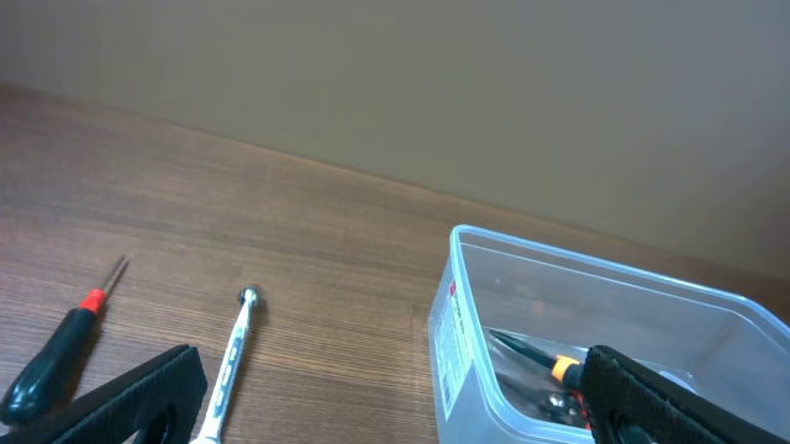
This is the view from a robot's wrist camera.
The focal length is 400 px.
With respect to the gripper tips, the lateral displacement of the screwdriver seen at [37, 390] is 19.3 centimetres left.
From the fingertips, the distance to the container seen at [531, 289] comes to 30.0 centimetres.
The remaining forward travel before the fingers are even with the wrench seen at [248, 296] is 18.3 centimetres.
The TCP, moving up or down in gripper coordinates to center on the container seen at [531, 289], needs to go 14.4 centimetres down.
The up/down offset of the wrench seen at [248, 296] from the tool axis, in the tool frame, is 11.5 centimetres down.
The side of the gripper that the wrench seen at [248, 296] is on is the left.
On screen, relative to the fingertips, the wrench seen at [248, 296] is higher.
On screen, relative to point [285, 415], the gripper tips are higher.
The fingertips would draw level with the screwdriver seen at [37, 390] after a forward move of 8.1 centimetres.
